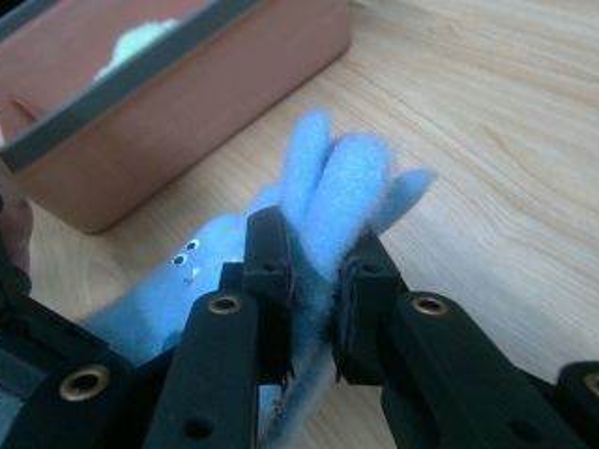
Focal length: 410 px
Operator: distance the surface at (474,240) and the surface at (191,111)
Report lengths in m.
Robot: 0.172 m.
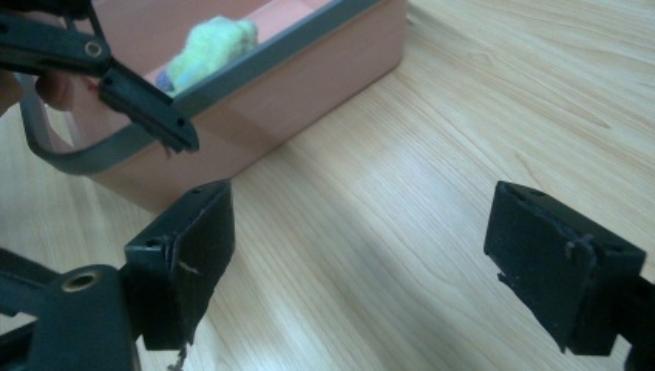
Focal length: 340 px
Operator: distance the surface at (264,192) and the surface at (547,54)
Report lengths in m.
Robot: 0.241 m.
